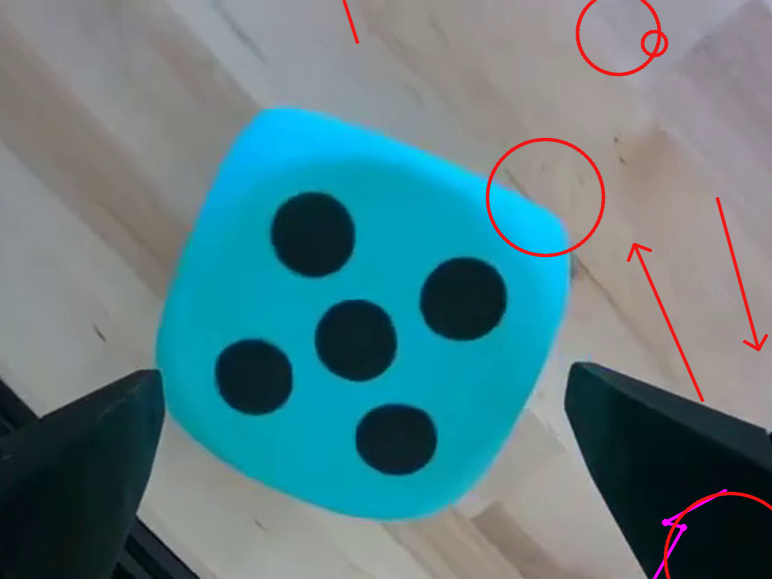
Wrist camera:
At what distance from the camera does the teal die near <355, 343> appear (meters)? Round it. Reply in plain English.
Estimated at 0.12 m.
